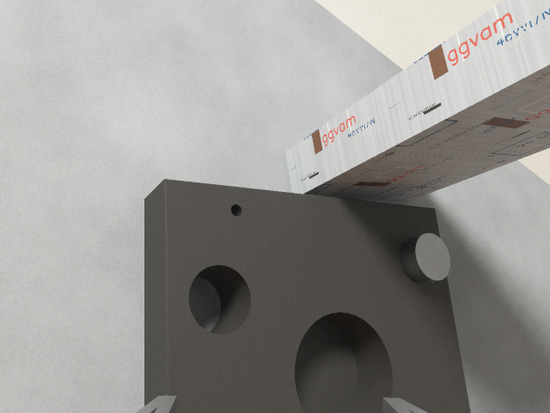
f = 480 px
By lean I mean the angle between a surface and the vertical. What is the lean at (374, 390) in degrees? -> 0°
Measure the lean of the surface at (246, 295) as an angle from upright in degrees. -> 1°
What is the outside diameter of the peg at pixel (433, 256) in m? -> 0.019 m
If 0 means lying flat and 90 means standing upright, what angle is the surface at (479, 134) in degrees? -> 90°
